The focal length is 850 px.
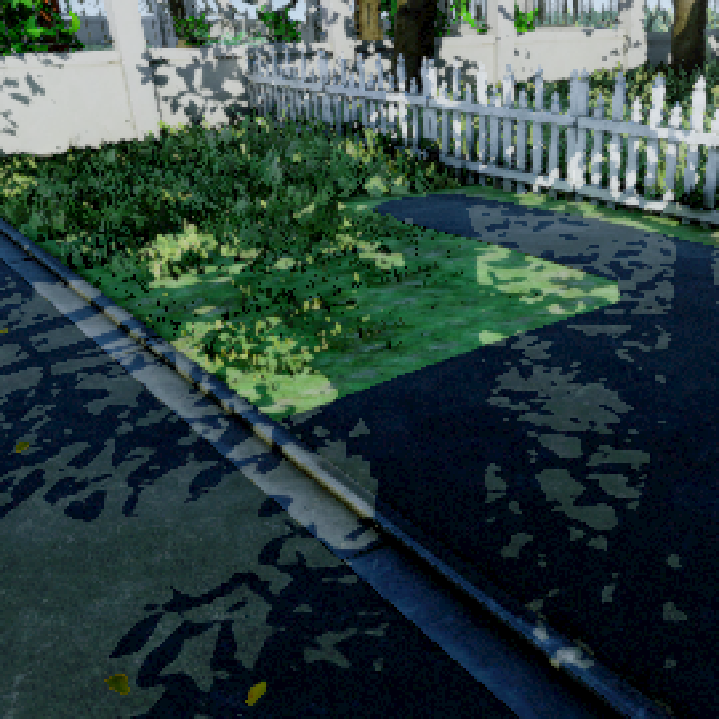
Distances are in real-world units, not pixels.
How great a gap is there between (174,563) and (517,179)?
6.74 m

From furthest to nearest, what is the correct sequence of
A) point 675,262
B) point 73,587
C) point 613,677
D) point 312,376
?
point 675,262 > point 312,376 > point 73,587 > point 613,677

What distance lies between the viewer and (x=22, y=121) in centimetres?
1284

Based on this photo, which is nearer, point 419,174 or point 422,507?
point 422,507

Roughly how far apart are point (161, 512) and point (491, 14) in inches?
570

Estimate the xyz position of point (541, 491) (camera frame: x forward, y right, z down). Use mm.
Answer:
(3486, 774, 560)

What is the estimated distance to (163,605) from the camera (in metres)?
3.03

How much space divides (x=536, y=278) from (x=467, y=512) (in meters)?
3.05

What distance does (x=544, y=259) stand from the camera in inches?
255

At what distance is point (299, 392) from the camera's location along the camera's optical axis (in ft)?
15.6

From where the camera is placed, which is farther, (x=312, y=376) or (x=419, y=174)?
(x=419, y=174)

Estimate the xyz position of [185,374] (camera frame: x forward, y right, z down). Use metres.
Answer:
(5.07, -0.95, 0.12)

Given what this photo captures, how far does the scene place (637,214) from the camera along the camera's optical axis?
25.2 feet

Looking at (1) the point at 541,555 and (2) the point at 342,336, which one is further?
(2) the point at 342,336

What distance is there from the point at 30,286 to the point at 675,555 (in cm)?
562

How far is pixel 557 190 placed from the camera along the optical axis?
861 centimetres

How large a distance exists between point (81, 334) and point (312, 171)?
4678mm

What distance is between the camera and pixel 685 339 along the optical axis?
4786mm

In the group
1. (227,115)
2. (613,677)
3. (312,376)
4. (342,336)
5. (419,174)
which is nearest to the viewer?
(613,677)

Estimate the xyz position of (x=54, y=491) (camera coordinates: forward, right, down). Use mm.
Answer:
(3903, -1300, 602)

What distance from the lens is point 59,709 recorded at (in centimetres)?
259

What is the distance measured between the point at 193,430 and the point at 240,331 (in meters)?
1.36

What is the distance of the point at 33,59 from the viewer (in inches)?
501
